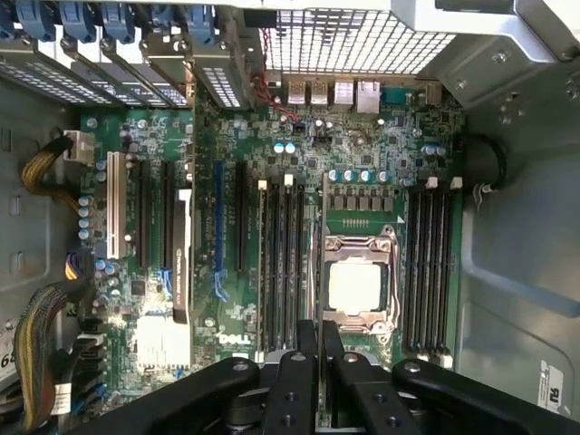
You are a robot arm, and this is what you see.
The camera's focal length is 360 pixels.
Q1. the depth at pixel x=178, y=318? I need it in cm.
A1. 23.5 cm

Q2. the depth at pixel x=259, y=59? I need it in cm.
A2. 23.5 cm

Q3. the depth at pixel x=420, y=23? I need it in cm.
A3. 16.1 cm

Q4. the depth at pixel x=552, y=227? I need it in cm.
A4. 19.7 cm

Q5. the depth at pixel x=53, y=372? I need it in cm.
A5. 23.8 cm

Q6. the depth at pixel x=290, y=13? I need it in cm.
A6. 17.4 cm

